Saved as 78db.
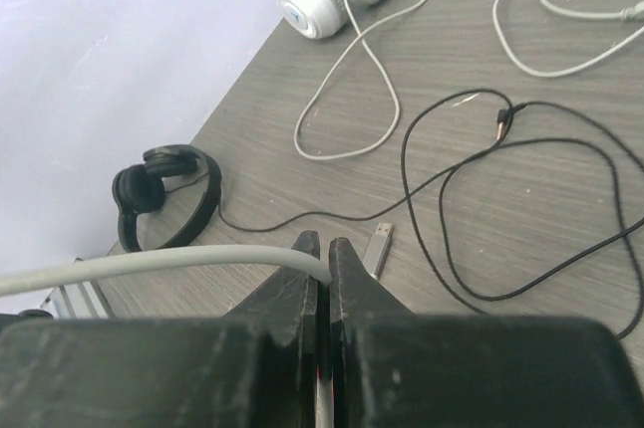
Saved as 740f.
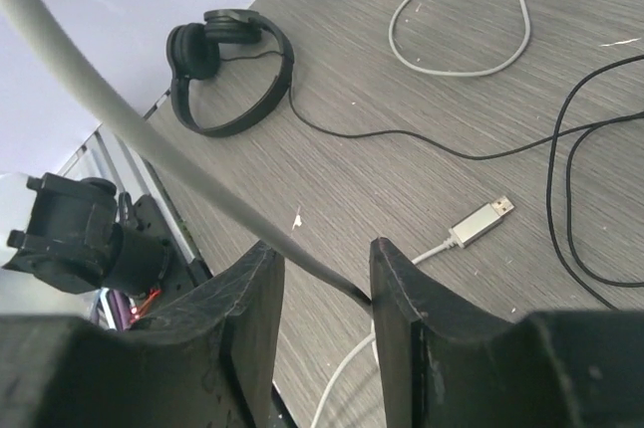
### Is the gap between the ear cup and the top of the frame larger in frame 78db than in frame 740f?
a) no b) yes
b

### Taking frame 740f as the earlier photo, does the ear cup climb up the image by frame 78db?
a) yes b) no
b

